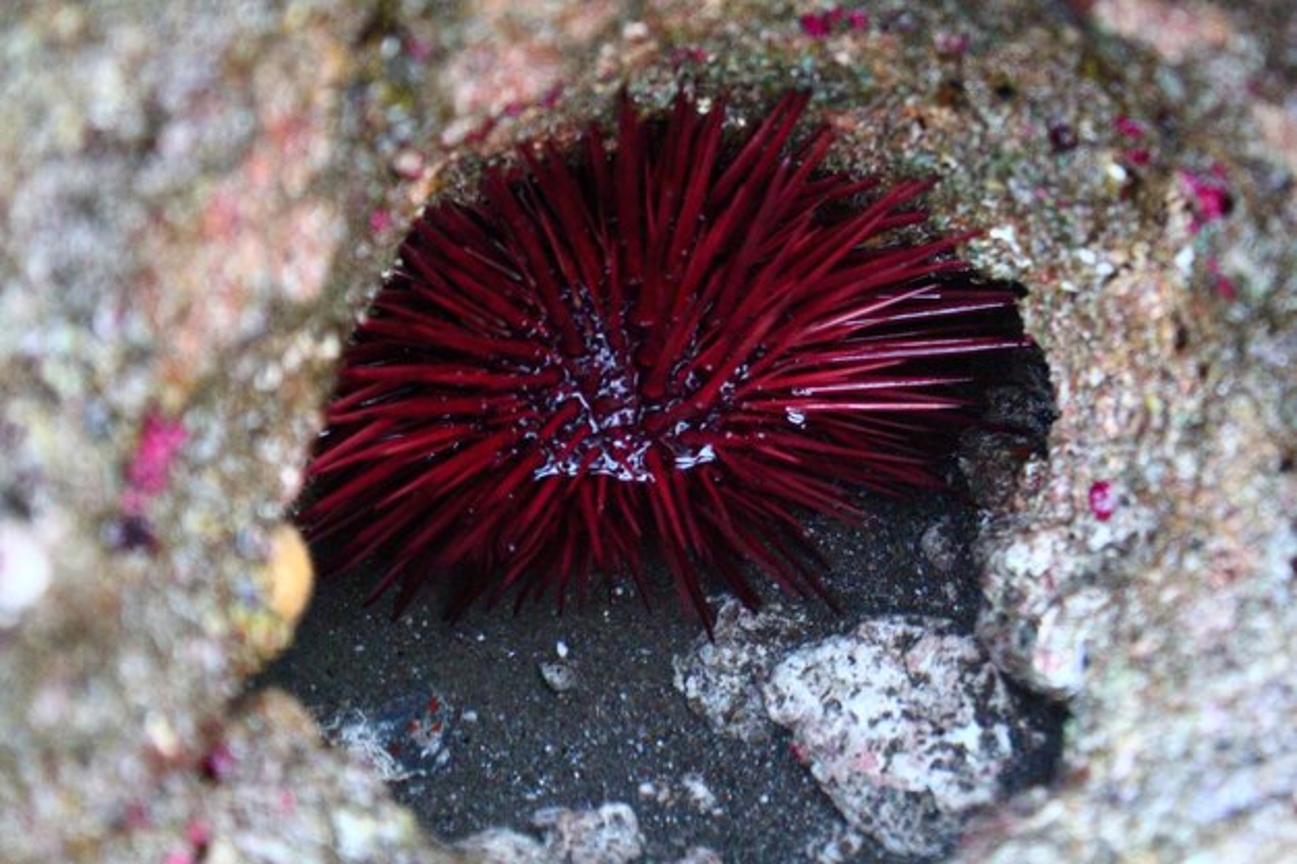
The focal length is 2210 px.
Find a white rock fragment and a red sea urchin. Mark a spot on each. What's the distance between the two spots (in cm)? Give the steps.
White rock fragment: at (898, 728), depth ≈ 43.2 cm
Red sea urchin: at (645, 367), depth ≈ 44.4 cm
Gap in the image plane ≈ 8.6 cm
Depth gap = 44.4 - 43.2 = 1.2 cm
Distance = sqrt(gap in the image plane^2 + depth gap^2) = sqrt(8.6^2 + 1.2^2) = 8.7 cm
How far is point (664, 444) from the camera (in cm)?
45.1
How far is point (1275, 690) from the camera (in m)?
0.378
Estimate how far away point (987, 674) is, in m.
0.429
